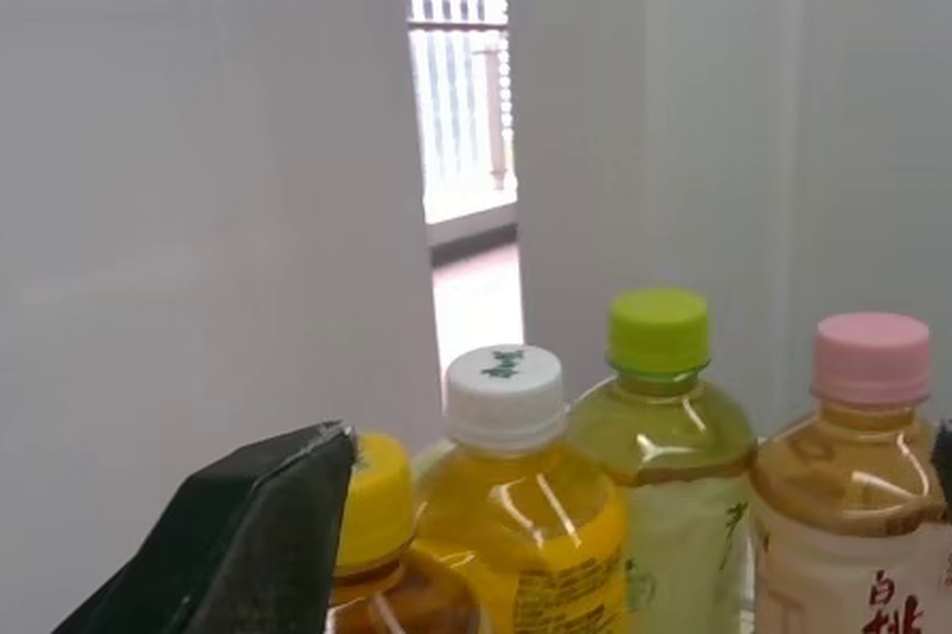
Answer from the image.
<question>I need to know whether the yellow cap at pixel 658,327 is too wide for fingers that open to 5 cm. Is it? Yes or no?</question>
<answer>no</answer>
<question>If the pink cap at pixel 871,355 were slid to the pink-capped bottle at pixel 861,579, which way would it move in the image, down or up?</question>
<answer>down</answer>
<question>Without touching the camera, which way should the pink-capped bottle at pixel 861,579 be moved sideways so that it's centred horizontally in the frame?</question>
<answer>left</answer>
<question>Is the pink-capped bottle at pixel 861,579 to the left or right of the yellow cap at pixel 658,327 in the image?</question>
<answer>right</answer>
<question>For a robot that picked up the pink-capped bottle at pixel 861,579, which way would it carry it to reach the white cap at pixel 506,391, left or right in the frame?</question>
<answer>left</answer>
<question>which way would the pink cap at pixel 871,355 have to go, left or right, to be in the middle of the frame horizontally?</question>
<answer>left</answer>
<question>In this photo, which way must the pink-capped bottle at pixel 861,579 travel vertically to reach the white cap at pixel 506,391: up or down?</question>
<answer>up</answer>
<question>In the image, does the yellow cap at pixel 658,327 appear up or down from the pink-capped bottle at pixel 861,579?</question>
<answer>up</answer>
